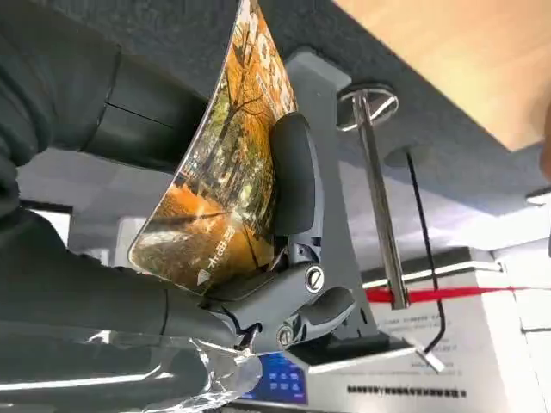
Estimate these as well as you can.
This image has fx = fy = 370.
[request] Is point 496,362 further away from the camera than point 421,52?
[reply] Yes.
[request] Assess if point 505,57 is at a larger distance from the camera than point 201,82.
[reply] No.
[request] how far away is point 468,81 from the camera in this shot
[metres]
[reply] 0.365
